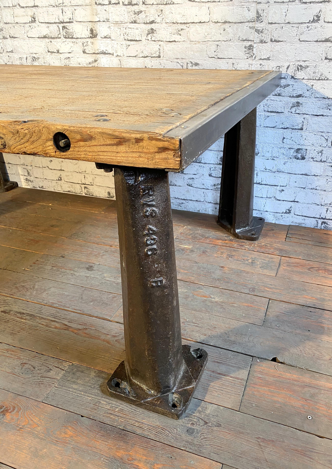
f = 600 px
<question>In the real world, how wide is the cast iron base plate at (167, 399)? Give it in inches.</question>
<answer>Just about 8.9 inches.</answer>
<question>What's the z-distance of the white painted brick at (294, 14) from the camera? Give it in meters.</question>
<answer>The depth is 2.537 meters.</answer>
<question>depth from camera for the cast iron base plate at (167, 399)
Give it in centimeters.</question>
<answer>About 184.3 centimeters from the camera.</answer>
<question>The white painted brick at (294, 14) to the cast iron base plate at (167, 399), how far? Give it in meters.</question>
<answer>They're about 1.675 meters apart.</answer>
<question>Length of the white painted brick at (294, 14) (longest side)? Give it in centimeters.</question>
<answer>About 22.2 centimeters.</answer>
